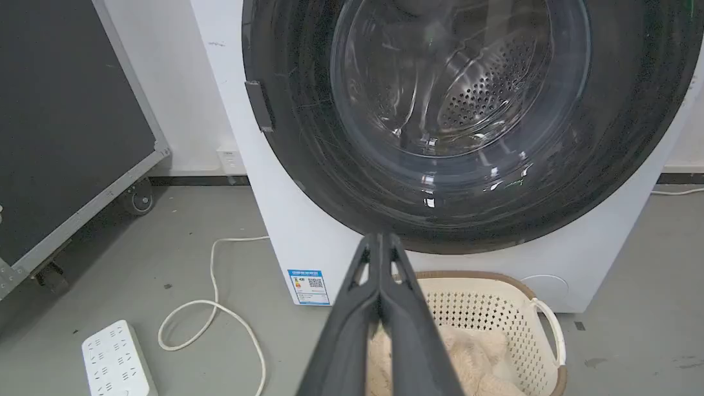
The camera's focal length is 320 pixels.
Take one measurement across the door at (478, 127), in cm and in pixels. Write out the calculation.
Physical span ≈ 48.1 cm
Endpoints: (259, 127), (669, 127)
Span in pixels = 669 - 259 = 410 px
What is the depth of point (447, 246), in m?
0.485
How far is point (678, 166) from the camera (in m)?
0.986
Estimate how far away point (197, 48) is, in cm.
90.3
